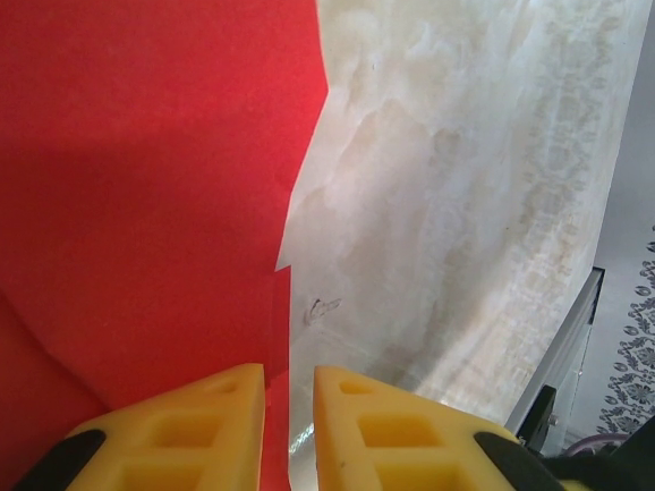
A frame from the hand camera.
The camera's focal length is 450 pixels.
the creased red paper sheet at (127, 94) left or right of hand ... left
